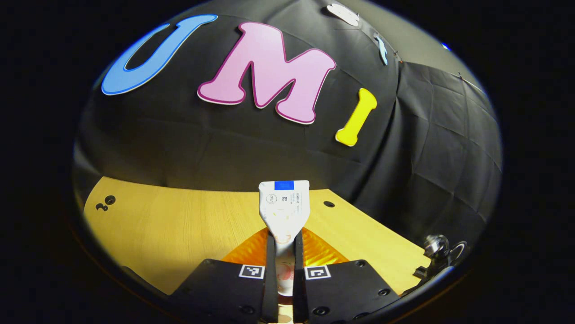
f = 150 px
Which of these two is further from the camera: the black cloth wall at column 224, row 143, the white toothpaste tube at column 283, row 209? The black cloth wall.
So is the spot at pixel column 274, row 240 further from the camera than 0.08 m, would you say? Yes.
